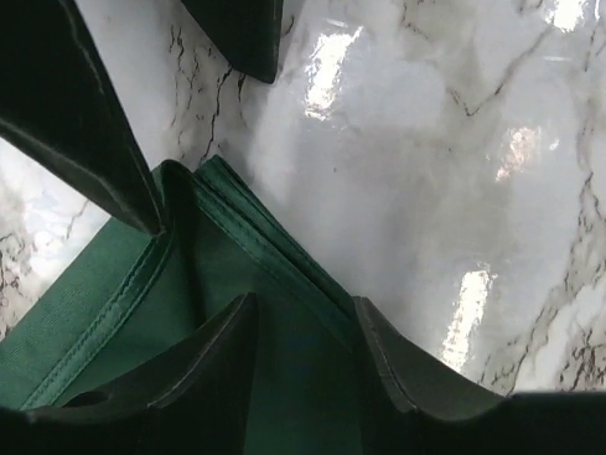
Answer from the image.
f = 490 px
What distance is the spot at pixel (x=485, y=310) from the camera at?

~15.0 centimeters

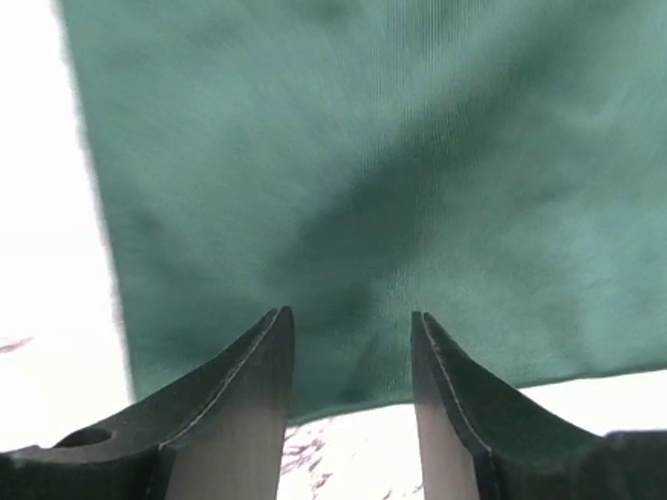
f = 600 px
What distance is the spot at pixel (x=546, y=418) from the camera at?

~8.1 centimeters

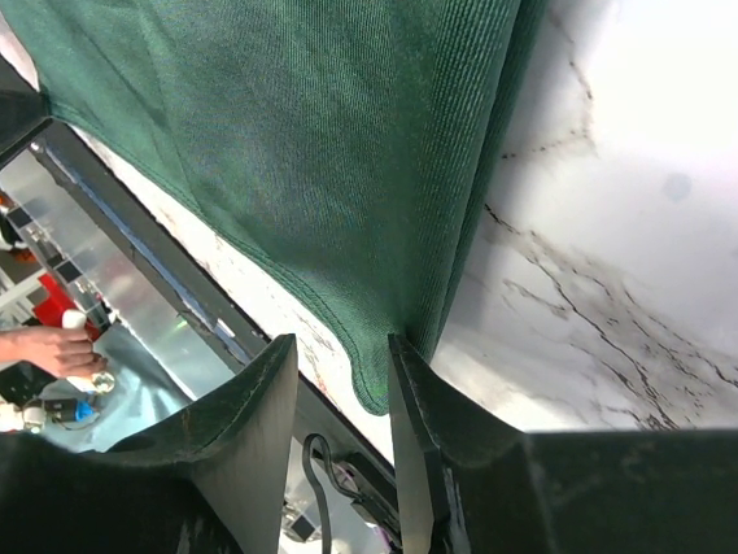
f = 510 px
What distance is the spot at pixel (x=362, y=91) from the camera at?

~11.0 centimeters

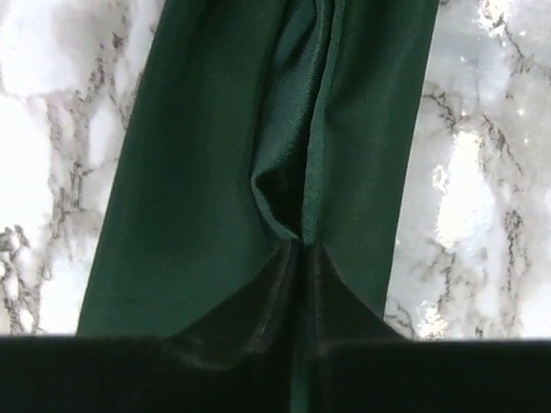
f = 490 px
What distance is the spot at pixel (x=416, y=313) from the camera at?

~18.0 centimeters

